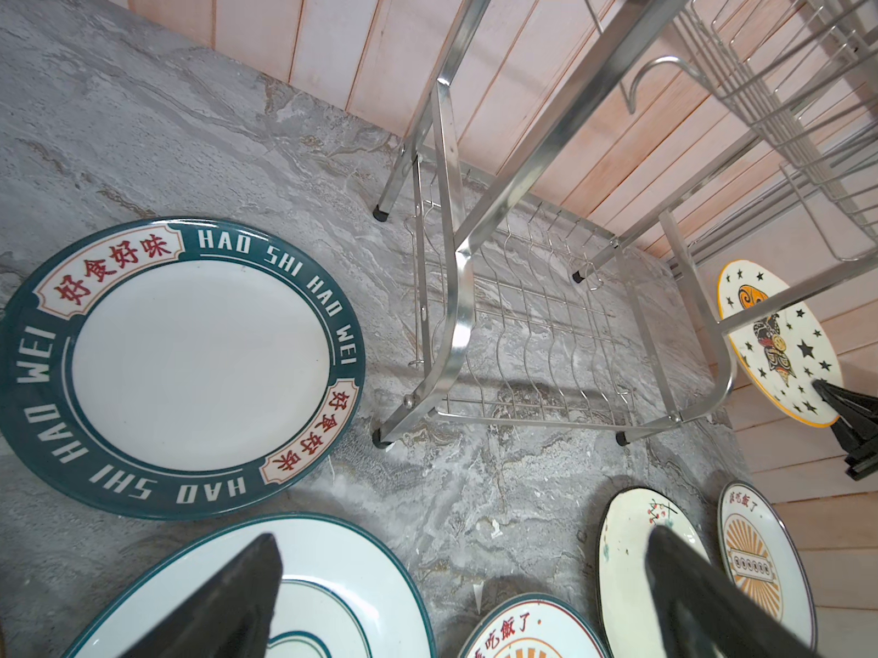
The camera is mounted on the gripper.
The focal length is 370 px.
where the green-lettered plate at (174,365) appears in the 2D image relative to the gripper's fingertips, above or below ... above
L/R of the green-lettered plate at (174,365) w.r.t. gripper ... left
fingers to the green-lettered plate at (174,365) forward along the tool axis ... 6in
